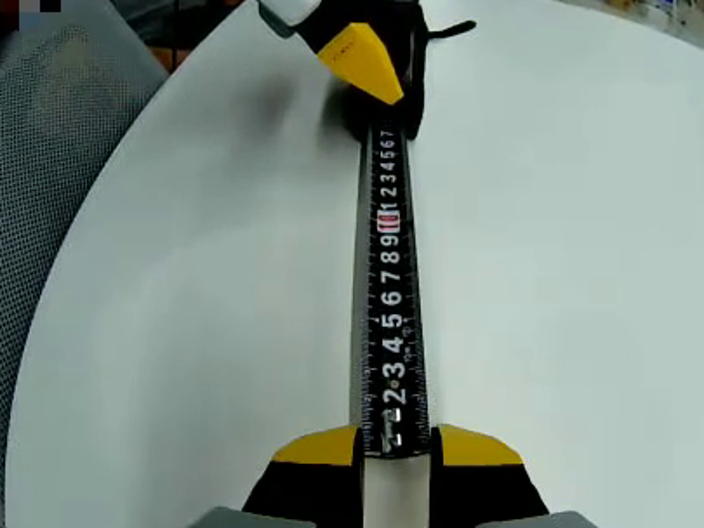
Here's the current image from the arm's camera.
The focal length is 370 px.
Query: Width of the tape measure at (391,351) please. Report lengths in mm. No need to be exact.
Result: roughly 24 millimetres
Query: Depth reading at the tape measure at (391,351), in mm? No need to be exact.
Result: roughly 127 millimetres
